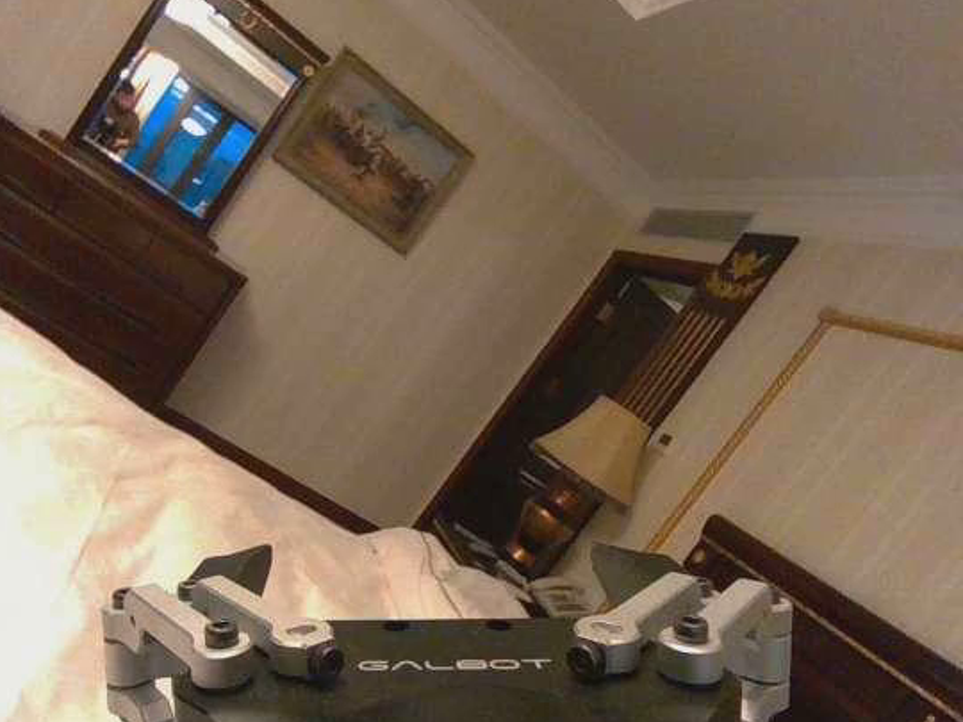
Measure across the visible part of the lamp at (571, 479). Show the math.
True size ~ 57.2 cm
Endpoints: (519, 522), (643, 422)
Size in pixels = sqrt((643 - 519)**2 + (522 - 422)**2) = 159 px
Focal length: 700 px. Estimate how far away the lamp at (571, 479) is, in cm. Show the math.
Depth = focal length * true size / size in pixels = 700 * 57.2 / 159 = 251.8 cm
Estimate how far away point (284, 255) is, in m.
3.299
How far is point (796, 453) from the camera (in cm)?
215.7
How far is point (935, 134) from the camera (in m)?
2.080
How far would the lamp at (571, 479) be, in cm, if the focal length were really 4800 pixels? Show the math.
Depth = focal length * true size / size in pixels = 4800 * 57.2 / 159 = 1726.8 cm
